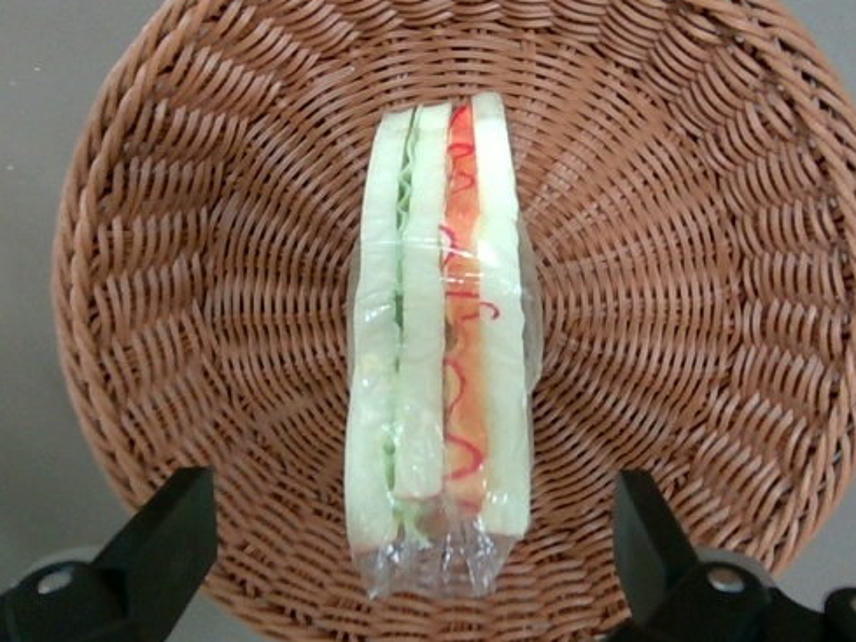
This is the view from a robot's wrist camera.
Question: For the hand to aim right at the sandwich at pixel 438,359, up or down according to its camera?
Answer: Up

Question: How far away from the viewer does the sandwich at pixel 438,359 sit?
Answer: 18.6 centimeters

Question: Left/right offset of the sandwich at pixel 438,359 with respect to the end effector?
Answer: 0.4 centimeters right

